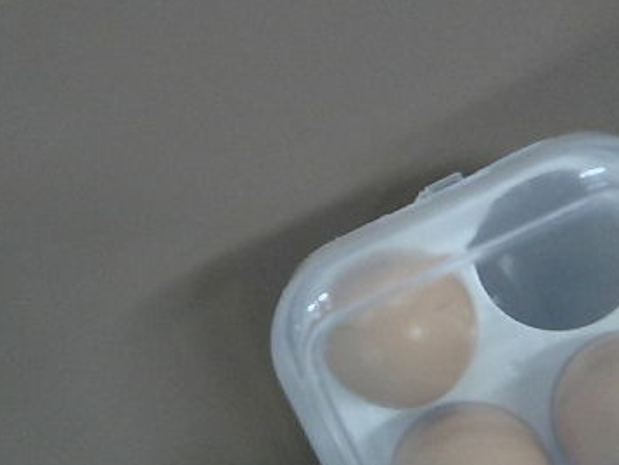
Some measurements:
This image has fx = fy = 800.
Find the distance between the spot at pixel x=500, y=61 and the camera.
0.243 m
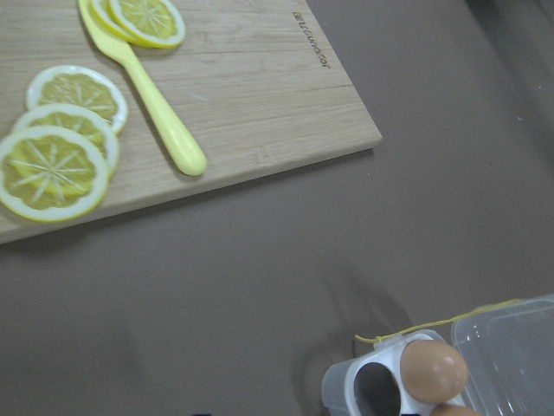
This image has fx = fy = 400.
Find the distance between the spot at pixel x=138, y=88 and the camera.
0.281 m
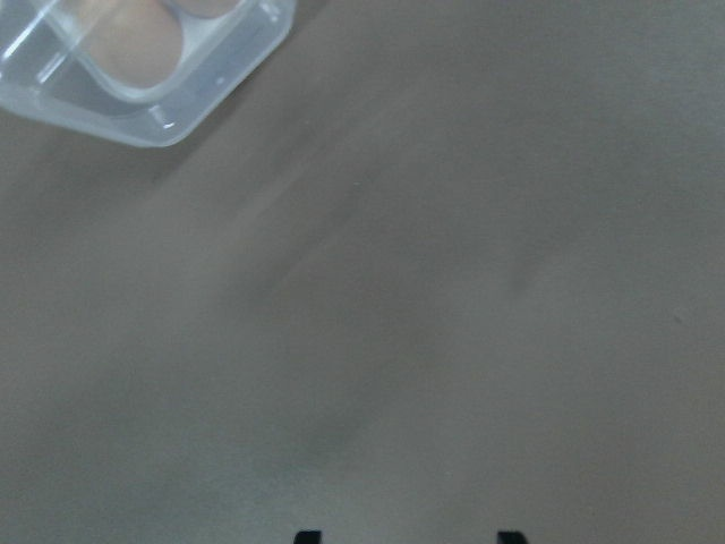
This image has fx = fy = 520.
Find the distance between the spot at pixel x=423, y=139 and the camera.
0.267 m
